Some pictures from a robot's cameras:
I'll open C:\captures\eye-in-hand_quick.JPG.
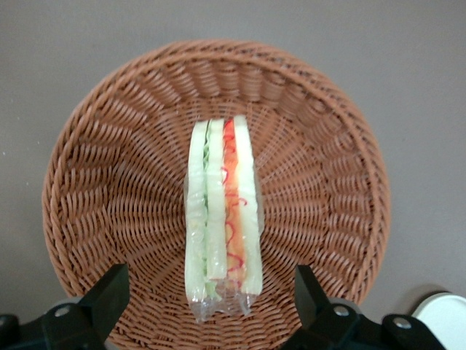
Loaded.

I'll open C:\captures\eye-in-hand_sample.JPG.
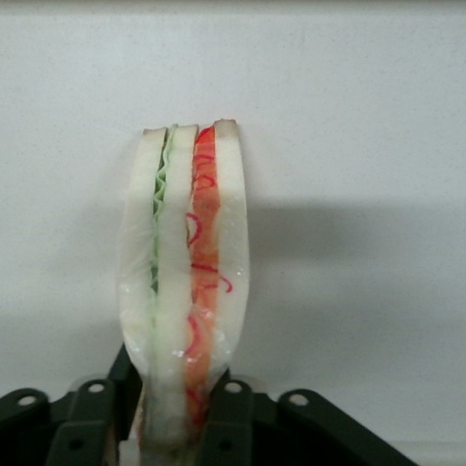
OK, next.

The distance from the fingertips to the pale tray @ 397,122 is 15.6 cm.
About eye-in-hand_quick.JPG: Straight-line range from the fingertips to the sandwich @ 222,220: 3.2 cm.
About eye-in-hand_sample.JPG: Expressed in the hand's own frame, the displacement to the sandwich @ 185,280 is 0.5 cm to the right, 4.1 cm up and 2.2 cm back.
